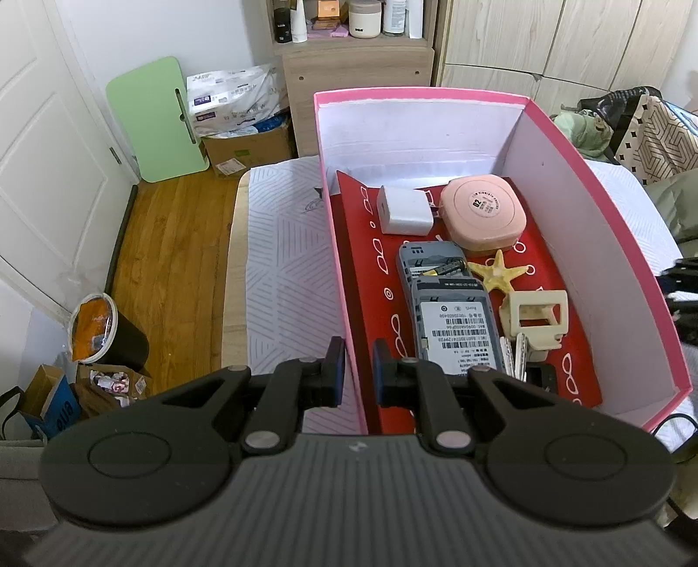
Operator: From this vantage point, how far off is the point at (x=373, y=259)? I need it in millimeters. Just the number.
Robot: 251
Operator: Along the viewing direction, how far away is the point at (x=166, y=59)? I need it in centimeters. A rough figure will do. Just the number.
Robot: 93
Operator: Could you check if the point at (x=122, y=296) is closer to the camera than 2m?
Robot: yes
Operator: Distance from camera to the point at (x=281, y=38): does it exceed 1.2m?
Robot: no
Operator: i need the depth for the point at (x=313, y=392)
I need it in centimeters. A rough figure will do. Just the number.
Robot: 9
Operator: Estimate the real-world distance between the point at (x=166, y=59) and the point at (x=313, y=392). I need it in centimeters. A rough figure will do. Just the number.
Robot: 141
